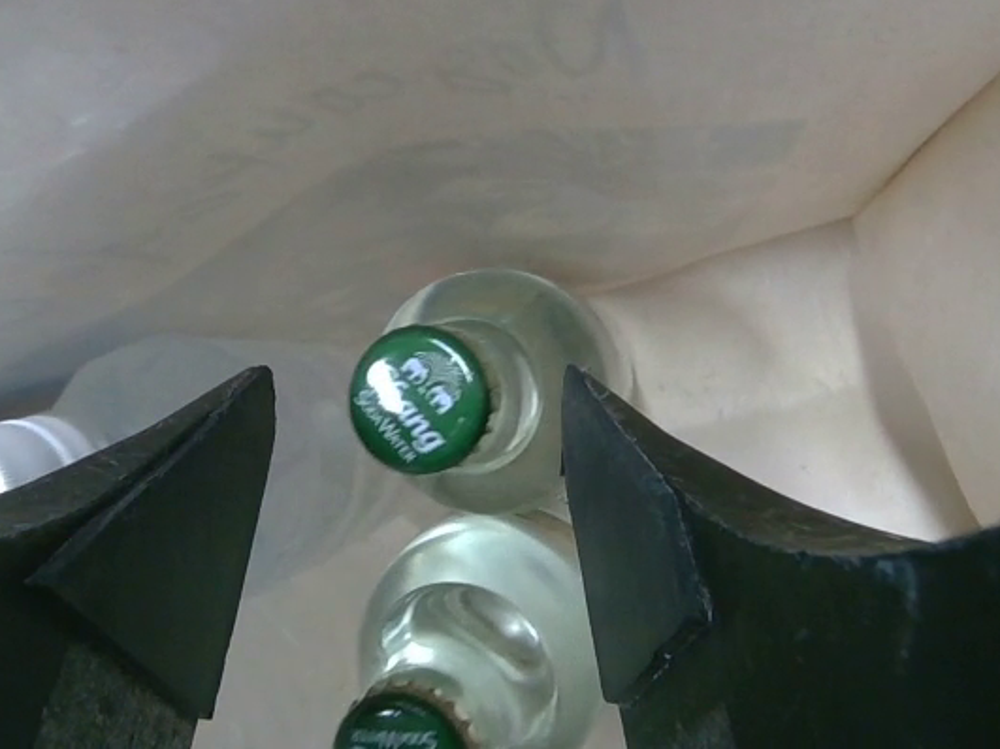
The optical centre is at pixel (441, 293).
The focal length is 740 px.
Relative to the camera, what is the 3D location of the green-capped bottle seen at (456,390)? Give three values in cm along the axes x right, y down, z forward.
(0.3, 1.7, 13.1)
